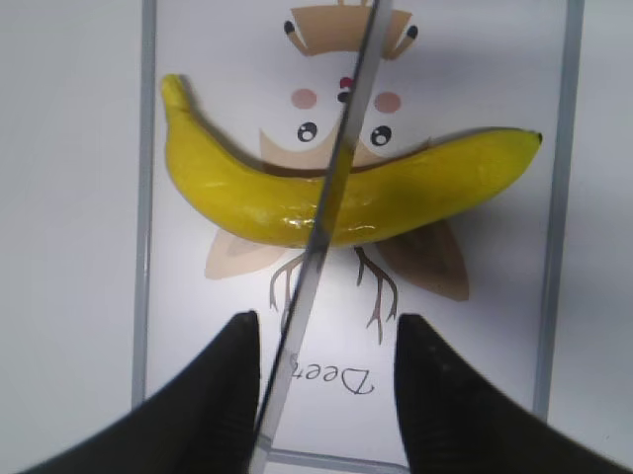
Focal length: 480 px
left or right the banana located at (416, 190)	Right
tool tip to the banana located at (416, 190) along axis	4.3 inches
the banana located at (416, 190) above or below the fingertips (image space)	Above
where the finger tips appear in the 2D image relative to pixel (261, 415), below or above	Above
